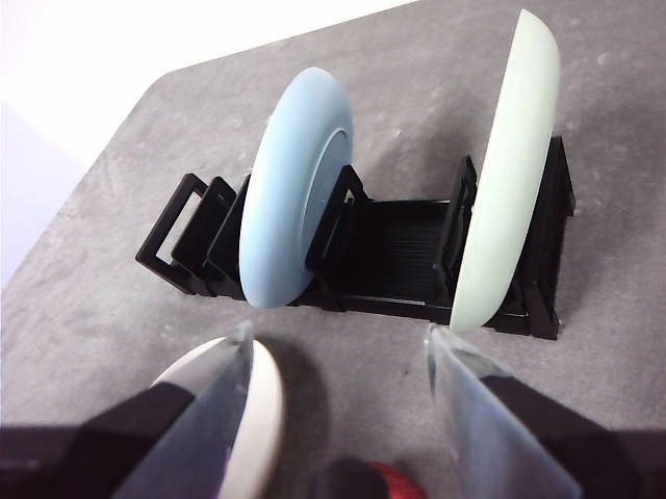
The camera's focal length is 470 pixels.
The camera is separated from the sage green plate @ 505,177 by 8.4 inches.
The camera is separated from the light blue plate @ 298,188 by 12.3 inches.
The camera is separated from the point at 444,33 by 23.6 inches.
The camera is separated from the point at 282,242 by 12.7 inches.
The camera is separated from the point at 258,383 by 16.2 inches.
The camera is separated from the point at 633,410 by 11.2 inches.
